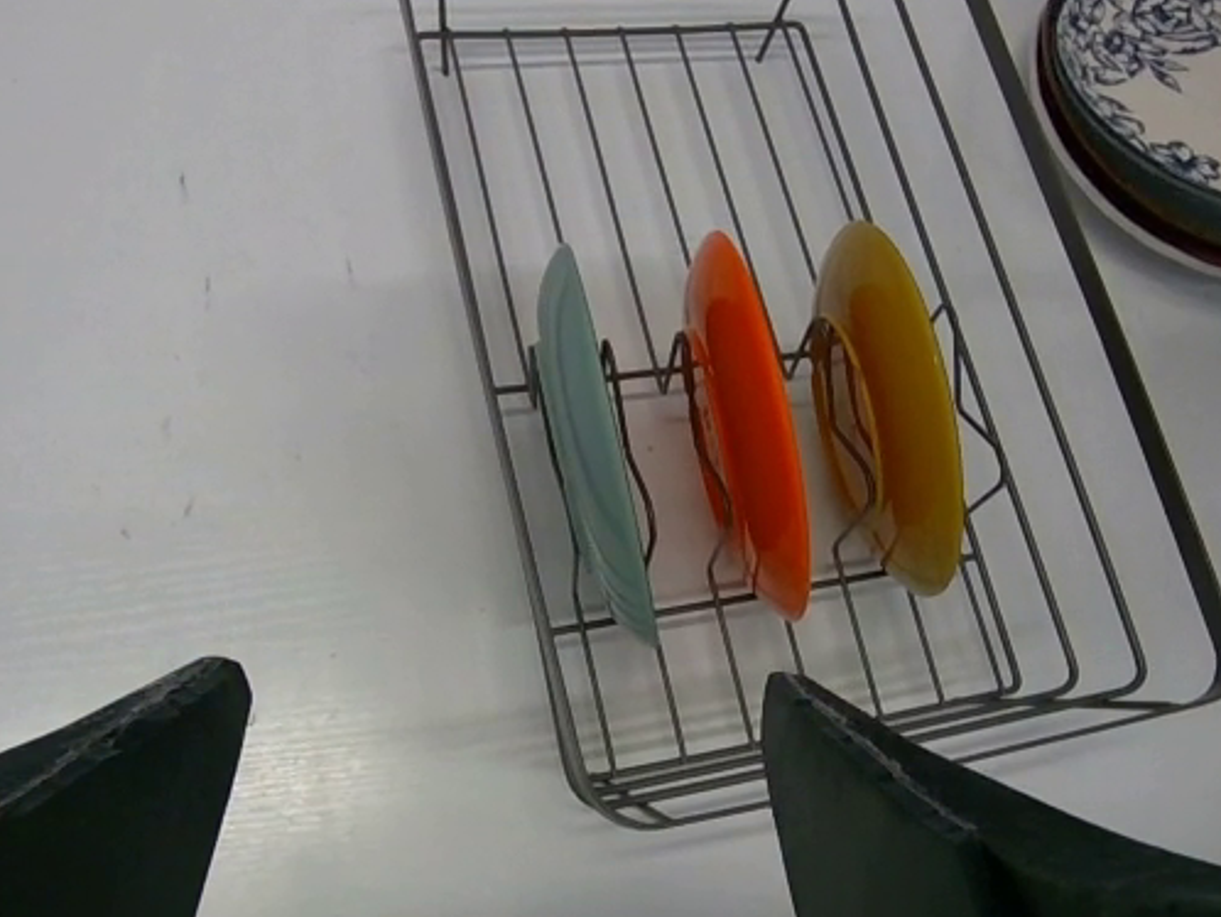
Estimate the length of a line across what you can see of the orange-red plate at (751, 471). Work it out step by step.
Real size ≈ 13.3 cm
Opposite edges: (712, 234), (774, 604)
Size in pixels = sqrt((774 - 712)^2 + (604 - 234)^2) = 375 px
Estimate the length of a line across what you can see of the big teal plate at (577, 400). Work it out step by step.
Real size ≈ 12.8 cm
Opposite edges: (548, 266), (629, 630)
Size in pixels = sqrt((629 - 548)^2 + (630 - 266)^2) = 373 px
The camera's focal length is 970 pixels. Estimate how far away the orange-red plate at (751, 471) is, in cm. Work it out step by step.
Distance = focal length * real size / size in pixels = 970 * 13.3 / 375 = 34.4 cm
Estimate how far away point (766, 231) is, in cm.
48.3
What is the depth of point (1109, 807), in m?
0.44
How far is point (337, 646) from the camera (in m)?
0.40
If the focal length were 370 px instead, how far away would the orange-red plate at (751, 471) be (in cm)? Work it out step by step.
Distance = focal length * real size / size in pixels = 370 * 13.3 / 375 = 13.1 cm
